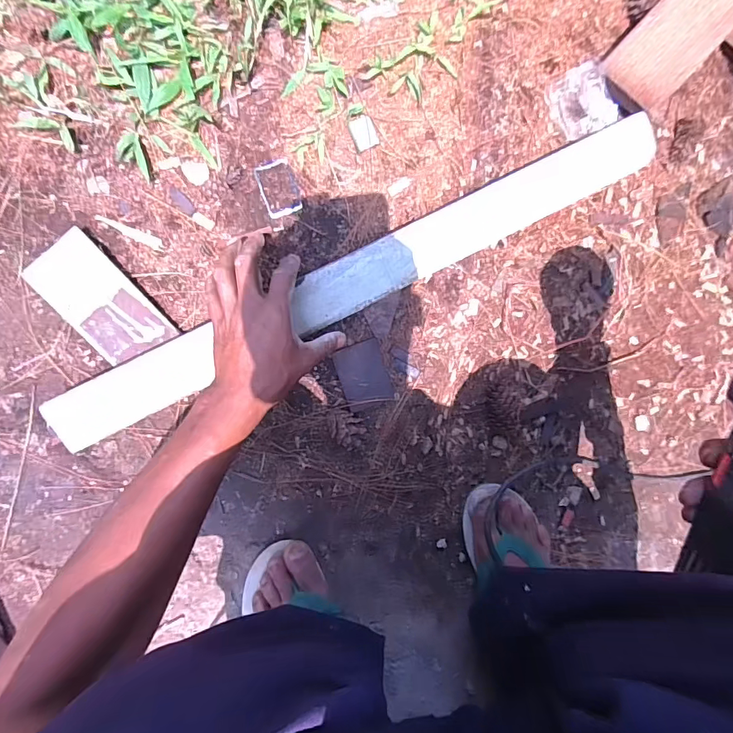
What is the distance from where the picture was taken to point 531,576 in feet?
1.325

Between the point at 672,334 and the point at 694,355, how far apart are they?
4.4 centimetres

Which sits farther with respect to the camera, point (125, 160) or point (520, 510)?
point (520, 510)

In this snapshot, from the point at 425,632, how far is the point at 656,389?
0.442 m

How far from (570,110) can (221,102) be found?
41.5 cm

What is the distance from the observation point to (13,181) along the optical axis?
462 mm

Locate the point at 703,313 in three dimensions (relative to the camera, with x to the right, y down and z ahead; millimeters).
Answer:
(454, -71, 581)

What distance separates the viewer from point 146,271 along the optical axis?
1.601 ft

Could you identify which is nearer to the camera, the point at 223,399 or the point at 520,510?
the point at 223,399

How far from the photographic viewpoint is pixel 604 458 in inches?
22.90

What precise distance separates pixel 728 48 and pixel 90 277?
84.0cm

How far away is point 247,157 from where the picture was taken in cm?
49.7

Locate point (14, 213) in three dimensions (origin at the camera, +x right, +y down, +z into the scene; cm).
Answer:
(-37.9, -16.5, 46.5)

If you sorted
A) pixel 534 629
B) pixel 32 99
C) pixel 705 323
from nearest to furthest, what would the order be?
1. pixel 534 629
2. pixel 32 99
3. pixel 705 323

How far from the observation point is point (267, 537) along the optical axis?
51.9cm

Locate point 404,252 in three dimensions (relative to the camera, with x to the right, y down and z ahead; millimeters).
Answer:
(42, -125, 473)

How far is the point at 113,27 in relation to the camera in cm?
45.6

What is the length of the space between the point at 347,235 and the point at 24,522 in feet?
1.582

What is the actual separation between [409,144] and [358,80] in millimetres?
90

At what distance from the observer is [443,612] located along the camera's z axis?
1.807 feet

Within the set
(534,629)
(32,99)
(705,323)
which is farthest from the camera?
(705,323)

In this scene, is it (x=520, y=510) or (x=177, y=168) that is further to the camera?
(x=520, y=510)

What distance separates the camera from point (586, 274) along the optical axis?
0.560 m
